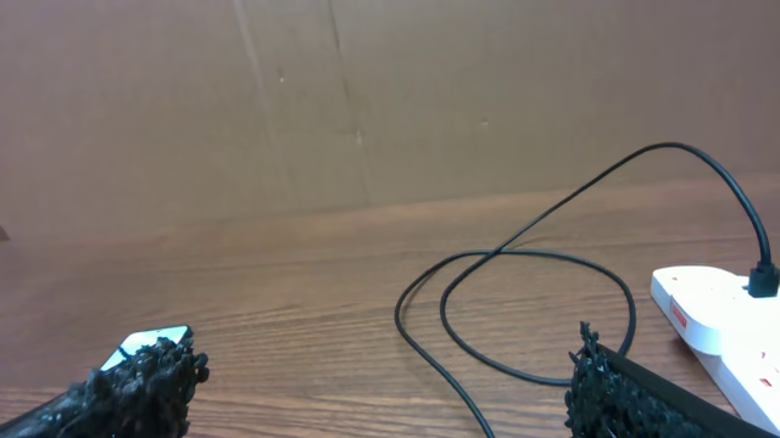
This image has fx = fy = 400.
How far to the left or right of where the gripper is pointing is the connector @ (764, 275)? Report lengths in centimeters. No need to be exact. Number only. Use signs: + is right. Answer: 24
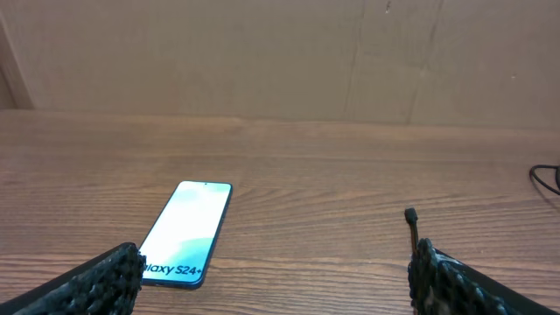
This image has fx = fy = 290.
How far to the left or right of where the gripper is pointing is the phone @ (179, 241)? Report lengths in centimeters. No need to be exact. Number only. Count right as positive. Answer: -11
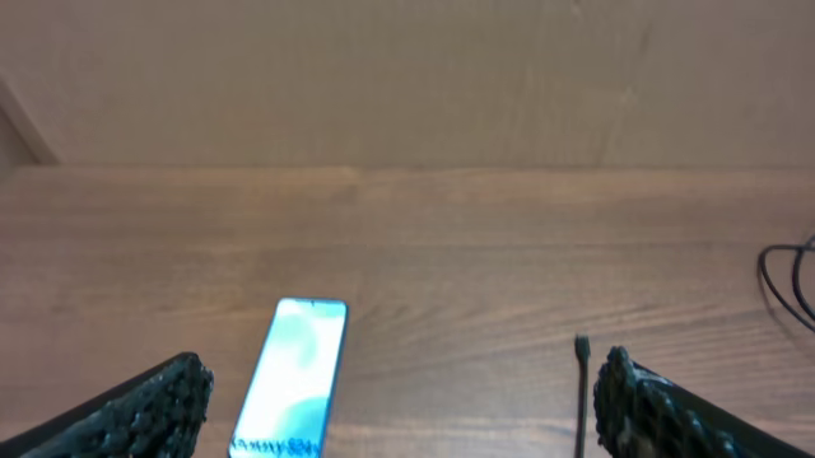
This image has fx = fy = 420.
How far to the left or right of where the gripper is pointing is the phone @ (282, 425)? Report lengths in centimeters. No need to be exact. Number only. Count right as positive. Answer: -11
